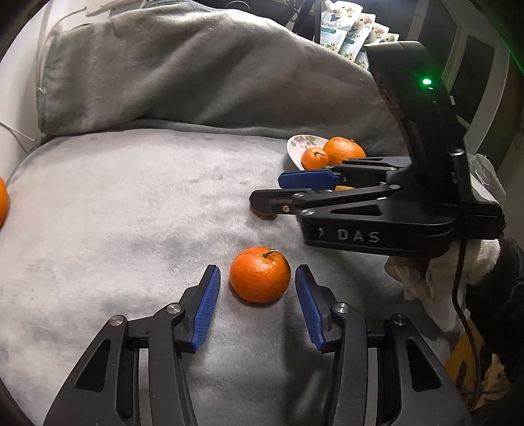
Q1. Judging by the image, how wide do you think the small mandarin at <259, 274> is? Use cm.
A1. Looks like 4.0 centimetres.

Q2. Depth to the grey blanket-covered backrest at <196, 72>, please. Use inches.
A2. Depth: 8.7 inches.

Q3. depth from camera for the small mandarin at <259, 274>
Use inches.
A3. The depth is 4.7 inches.

